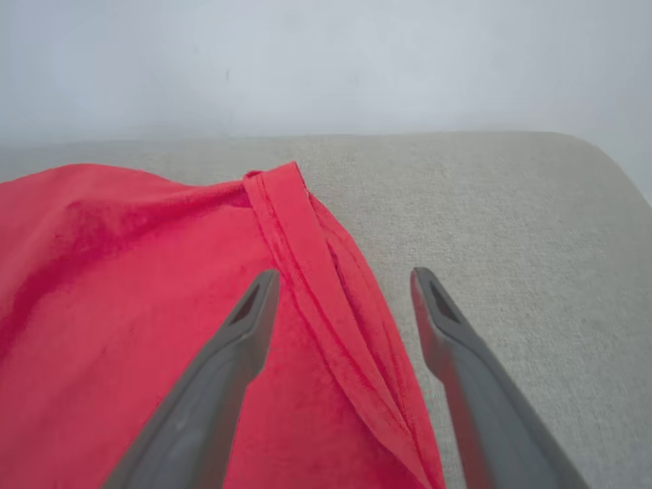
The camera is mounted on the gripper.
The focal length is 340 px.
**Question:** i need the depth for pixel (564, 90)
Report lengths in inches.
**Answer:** 18.3

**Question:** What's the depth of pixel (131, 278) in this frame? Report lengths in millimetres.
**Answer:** 255

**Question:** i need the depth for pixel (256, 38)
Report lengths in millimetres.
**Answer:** 450

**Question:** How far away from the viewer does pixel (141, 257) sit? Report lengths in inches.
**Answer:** 10.7

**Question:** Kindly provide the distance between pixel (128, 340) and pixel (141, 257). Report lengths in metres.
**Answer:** 0.072

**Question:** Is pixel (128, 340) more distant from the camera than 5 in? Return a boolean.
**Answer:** True

